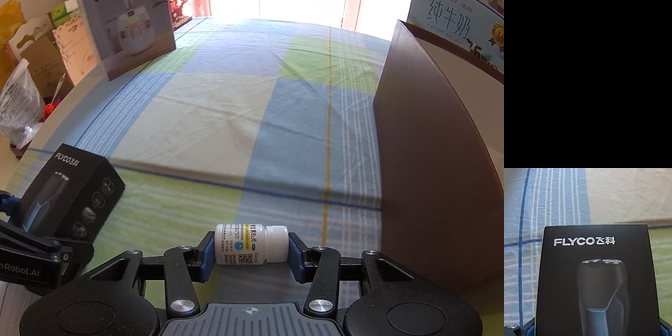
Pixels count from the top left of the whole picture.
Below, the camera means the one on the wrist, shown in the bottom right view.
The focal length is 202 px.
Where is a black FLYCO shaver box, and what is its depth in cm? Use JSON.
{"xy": [598, 296], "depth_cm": 12.1}
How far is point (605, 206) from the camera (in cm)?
20.2
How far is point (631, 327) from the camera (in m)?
0.114
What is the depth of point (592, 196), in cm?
20.6
